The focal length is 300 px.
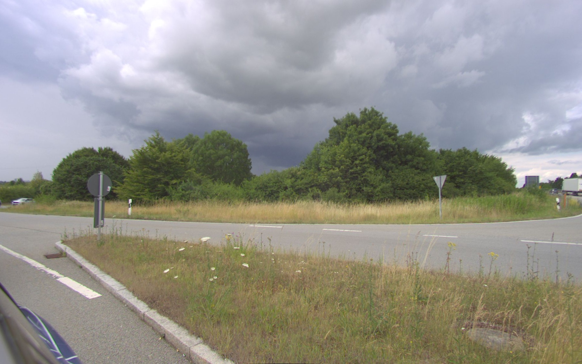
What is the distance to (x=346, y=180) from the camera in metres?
27.0

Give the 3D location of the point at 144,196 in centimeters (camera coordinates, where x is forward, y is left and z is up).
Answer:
(2575, 1211, -130)

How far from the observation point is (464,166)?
1318 inches

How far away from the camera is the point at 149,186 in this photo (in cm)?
2751

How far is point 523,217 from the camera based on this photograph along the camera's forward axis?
52.2 feet

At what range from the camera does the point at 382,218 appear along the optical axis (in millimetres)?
16529

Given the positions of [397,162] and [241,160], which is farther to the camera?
[241,160]

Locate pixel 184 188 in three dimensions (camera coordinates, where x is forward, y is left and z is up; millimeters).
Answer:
(25936, 8763, -662)

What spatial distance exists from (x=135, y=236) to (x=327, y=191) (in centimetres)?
1961

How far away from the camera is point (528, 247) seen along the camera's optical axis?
7604mm

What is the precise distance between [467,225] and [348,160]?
14858 millimetres

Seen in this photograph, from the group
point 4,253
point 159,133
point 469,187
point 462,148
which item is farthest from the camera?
point 462,148

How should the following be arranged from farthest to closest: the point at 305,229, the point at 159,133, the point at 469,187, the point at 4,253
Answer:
the point at 469,187
the point at 159,133
the point at 305,229
the point at 4,253

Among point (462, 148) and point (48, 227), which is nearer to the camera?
point (48, 227)

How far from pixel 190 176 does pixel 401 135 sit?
21372mm

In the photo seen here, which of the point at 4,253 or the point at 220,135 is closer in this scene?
the point at 4,253

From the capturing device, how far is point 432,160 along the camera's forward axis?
29584 millimetres

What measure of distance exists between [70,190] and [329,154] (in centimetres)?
3117

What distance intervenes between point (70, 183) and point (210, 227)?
33.4 meters

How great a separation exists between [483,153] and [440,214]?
36715 millimetres

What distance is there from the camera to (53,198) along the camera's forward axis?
3729 centimetres

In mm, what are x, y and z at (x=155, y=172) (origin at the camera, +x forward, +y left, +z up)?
(26591, 11538, 750)

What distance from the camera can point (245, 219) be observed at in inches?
649
